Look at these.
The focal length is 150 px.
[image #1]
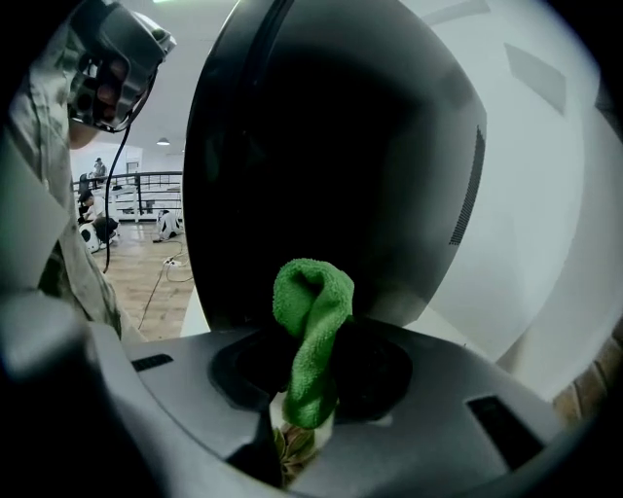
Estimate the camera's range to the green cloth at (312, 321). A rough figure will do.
~81 mm
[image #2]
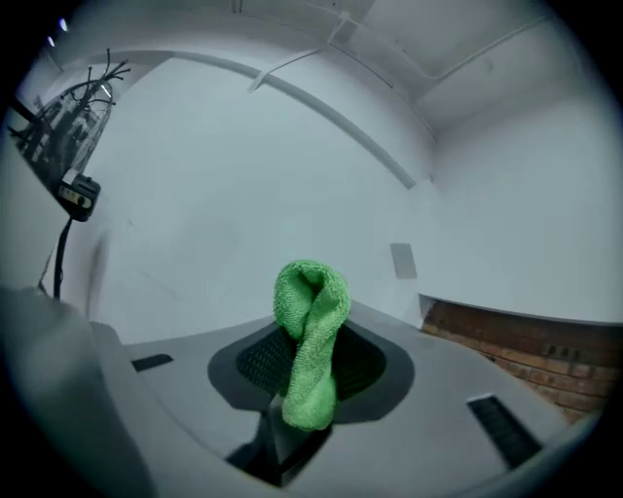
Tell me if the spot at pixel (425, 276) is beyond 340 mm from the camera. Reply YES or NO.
YES
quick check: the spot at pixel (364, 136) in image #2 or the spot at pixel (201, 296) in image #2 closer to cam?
the spot at pixel (201, 296) in image #2
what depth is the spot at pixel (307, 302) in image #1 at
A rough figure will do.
~87 mm
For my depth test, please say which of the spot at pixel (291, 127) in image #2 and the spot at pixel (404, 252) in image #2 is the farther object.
the spot at pixel (404, 252) in image #2
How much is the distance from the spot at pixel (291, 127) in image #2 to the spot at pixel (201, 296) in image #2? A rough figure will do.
~928 mm
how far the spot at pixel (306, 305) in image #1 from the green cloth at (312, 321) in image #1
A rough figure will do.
~10 mm
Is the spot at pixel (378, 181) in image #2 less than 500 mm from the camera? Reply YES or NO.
NO
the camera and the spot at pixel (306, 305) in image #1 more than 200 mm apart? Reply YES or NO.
NO
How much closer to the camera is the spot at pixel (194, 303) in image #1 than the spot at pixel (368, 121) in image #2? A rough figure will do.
538 mm
